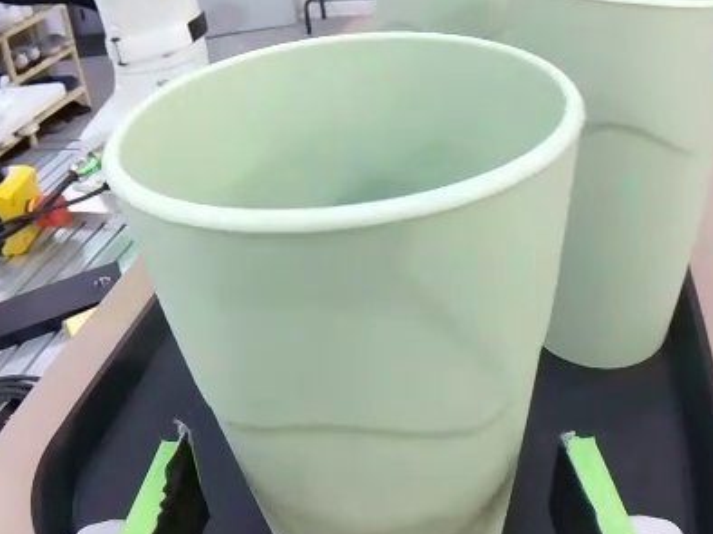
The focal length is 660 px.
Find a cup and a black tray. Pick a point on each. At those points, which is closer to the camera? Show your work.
Cup: pixel (351, 362), depth ≈ 9.8 cm
Black tray: pixel (654, 413), depth ≈ 24.5 cm
Comparison: 9.8 < 24.5
Closer: cup
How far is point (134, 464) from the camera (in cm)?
24.8
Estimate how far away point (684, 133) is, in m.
0.195
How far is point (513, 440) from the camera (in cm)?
13.4
